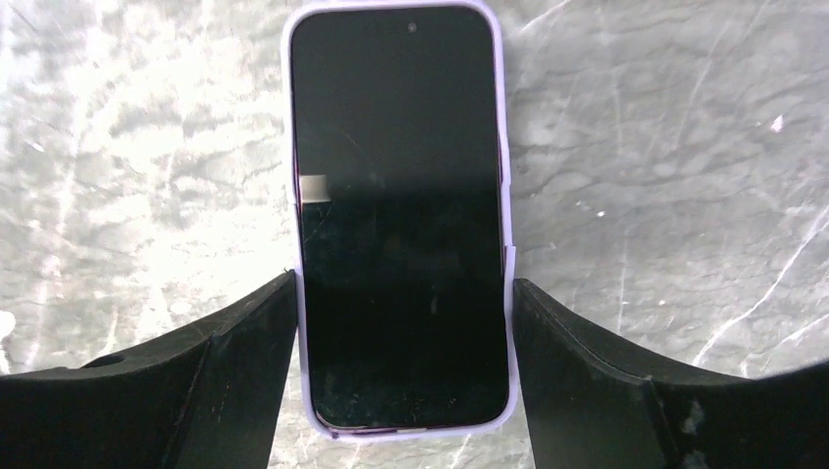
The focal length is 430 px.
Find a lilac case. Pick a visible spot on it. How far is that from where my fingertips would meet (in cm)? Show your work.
Where the fingertips would meet: pixel (405, 286), depth ≈ 14.9 cm
Lilac case: pixel (346, 435), depth ≈ 14.6 cm
Ahead = object depth - fingertip depth = 14.6 - 14.9 = -0.3 cm
Right of the fingertips ≈ -2.0 cm
Down from the fingertips ≈ 5.2 cm
Straight-line distance = √(ahead² + right² + down²) = √((-0.3)² + (-2.0)² + 5.2²) = 5.6 cm
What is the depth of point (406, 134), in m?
0.143
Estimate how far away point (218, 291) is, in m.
0.186
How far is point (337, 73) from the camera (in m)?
0.142
